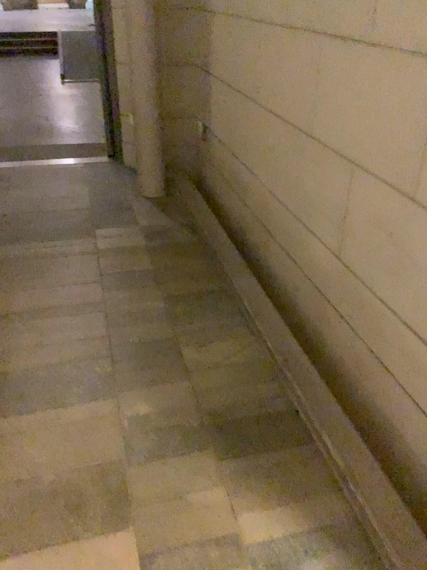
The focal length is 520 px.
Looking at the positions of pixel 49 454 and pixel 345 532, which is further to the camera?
pixel 49 454

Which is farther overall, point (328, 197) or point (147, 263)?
point (147, 263)

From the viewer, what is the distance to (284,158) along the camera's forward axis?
8.41 ft

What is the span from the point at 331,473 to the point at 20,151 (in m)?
4.24

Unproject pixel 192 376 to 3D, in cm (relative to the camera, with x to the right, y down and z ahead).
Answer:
(-9, 38, 217)

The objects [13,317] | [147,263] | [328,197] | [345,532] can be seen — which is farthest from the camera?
[147,263]

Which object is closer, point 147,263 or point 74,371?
point 74,371

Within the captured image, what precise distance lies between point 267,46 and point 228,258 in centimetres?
113

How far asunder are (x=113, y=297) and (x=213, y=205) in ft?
5.10

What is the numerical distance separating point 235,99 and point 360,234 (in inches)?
65.6

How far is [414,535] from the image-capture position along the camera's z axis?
4.83 feet

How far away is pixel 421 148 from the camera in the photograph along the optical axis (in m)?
1.52

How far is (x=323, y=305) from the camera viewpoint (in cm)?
235

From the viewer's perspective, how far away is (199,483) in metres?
1.70

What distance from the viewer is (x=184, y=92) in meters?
4.23

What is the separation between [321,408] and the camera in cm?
193

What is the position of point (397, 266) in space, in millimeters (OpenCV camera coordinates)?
(610, -62, 1721)

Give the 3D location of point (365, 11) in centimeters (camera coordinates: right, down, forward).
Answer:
(51, -91, 172)

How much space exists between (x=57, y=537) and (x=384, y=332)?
1.25m

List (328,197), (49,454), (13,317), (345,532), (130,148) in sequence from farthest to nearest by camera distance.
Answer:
(130,148), (13,317), (328,197), (49,454), (345,532)

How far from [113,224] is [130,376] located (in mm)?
1587

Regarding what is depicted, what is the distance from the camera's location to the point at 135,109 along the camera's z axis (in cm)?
404

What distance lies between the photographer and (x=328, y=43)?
1.99 metres
